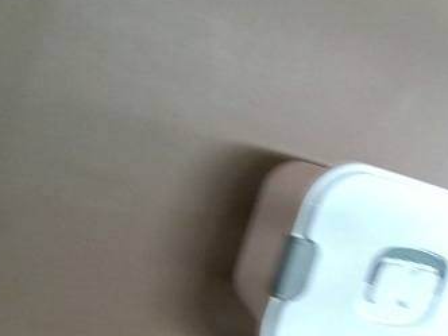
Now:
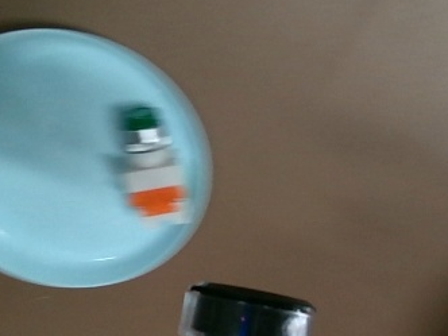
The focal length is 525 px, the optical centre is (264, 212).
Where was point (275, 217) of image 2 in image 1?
[20, 187]
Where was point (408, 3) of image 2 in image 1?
[65, 13]
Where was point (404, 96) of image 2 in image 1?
[87, 77]
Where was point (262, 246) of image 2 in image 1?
[16, 212]
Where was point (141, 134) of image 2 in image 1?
out of view
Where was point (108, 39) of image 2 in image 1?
out of view
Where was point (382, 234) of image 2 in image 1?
[110, 184]
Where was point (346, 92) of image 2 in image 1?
[42, 81]
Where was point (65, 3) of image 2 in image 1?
out of view
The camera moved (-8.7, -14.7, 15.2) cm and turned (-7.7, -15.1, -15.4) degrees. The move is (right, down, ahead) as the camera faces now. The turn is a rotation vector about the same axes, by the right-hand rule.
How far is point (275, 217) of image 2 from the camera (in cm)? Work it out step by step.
Same point in image 1: (20, 187)
Lens distortion: small
Without the rotation = (20, 187) rotated by (7.7, 15.1, 15.4) degrees = (192, 78)
Disparity in y = 78 - 217 = -139 px
Pixels from centre = 78 - 212 = -134 px
Depth = (focal length × move down - pixels from centre × move ahead) / disparity = (525 × (-14.7) - (-134) × 15.2) / (-139) = (-7717.5 - (-2036.8)) / (-139) = -5680.7 / (-139) = 40.9 cm
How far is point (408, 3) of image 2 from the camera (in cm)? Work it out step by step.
Same point in image 1: (65, 13)
Lens distortion: small
Without the rotation = (65, 13) rotated by (7.7, 15.1, 15.4) degrees = (272, -89)
Disparity in x = 272 - 408 = -136 px
Pixels from centre = 272 - 264 = 8 px
Depth = (focal length × move right - pixels from centre × move ahead) / disparity = (525 × (-8.7) - 8 × 15.2) / (-136) = (-4567.5 - 121.6) / (-136) = -4689.1 / (-136) = 34.5 cm
